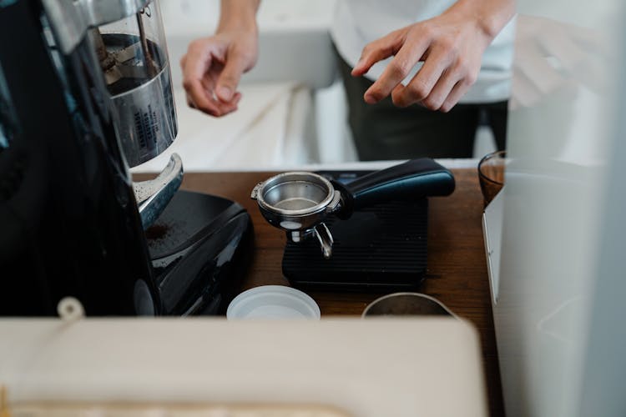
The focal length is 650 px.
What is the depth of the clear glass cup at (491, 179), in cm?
70.8
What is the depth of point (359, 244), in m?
0.604
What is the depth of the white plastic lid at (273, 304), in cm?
57.0
